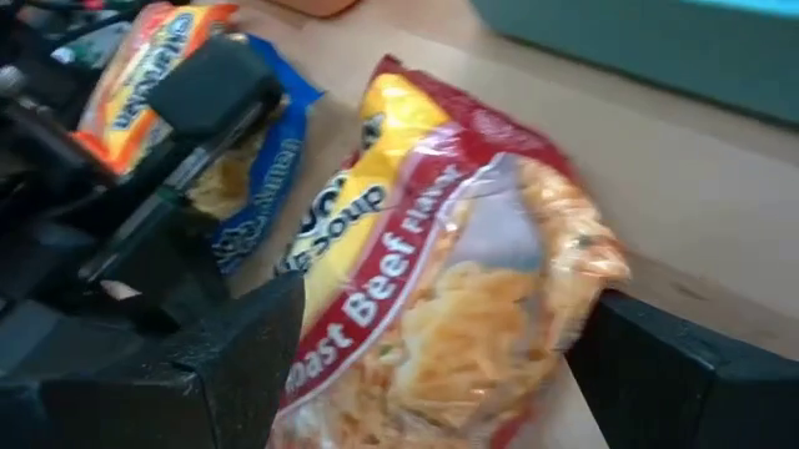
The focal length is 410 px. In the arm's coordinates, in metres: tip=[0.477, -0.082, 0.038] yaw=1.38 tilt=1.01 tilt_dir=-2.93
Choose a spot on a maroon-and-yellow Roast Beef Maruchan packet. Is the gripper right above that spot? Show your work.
Maroon-and-yellow Roast Beef Maruchan packet: at (462, 251)
Spot straight below the gripper: (437, 290)
Error right in the picture ≈ 0.013 m
Error up in the picture ≈ 0.003 m
Picture right, in the arm's axes = (cos(yaw), sin(yaw)) = (cos(1.38), sin(1.38)) = (0.190, 0.982)
Picture up, in the arm's axes = (-sin(yaw), cos(yaw)) = (-0.982, 0.190)
Move = error right · picture right + error up · picture up = 0.013 · (0.190, 0.982) + 0.003 · (-0.982, 0.190) = (0.000, 0.013) m
New position = tip + move = (0.477, -0.082) + (0.000, 0.013) = (0.477, -0.069) m
Distance to move = √(0.000² + 0.013²) = 0.013 m
Lined up (within 0.02 m)? 0.013 < 0.02, so yes
